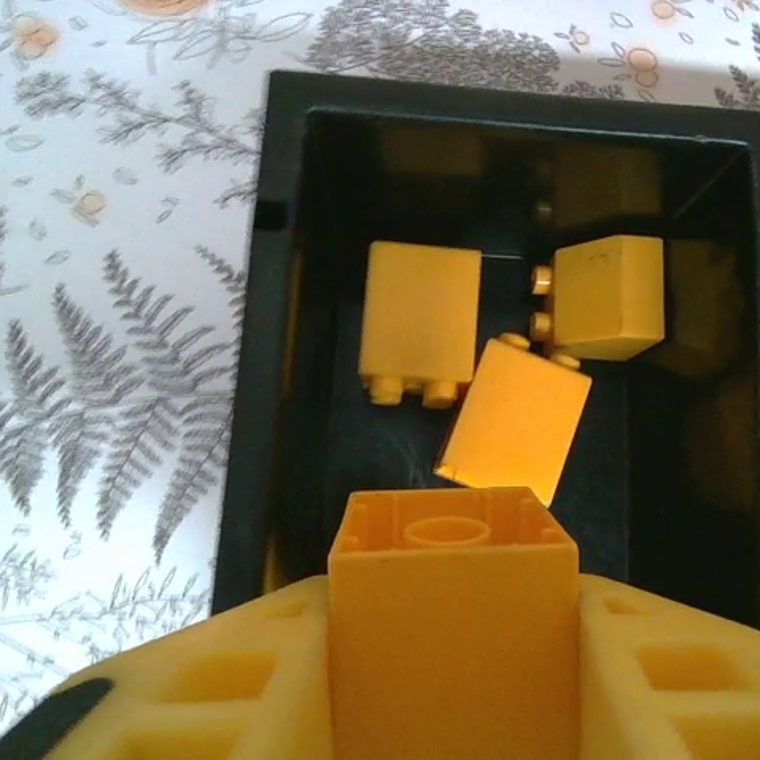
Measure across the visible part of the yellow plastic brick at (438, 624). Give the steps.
Physical size ≈ 3.1 cm
Endpoints: (329, 624), (579, 624)
Apparent size = 579 - 329 = 250 px
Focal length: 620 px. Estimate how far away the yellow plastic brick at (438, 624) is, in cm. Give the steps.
Depth = focal length · physical size / apparent size = 620 · 3.1 / 250 = 7.7 cm
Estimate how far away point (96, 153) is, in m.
0.211
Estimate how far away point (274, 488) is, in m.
0.125
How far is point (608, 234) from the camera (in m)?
0.188
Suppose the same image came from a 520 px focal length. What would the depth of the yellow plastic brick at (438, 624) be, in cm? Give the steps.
Depth = focal length · physical size / apparent size = 520 · 3.1 / 250 = 6.4 cm
